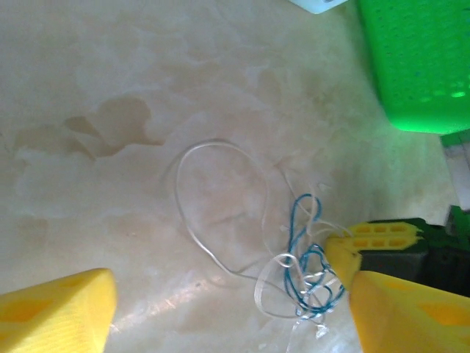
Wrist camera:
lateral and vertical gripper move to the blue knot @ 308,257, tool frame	right: 58 mm and down: 79 mm
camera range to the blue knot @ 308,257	220 mm
